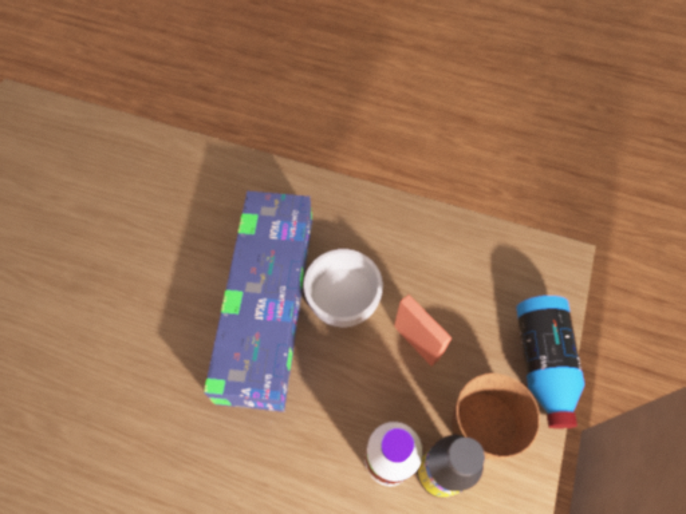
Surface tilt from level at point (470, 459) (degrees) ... 0
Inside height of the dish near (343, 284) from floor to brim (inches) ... 1.3
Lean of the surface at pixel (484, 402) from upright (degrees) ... 89
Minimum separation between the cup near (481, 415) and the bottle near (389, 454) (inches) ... 1.8
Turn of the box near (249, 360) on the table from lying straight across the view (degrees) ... 84
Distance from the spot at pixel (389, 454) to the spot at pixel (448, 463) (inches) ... 2.1
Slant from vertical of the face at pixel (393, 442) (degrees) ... 90
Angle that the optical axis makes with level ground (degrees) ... 64
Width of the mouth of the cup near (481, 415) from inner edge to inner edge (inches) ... 3.2
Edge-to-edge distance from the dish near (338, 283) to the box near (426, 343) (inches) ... 1.1
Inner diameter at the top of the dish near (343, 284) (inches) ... 3.3
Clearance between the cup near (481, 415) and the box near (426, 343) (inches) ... 1.8
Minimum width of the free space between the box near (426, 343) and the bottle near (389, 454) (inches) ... 3.6
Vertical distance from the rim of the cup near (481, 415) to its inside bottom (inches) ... 2.4
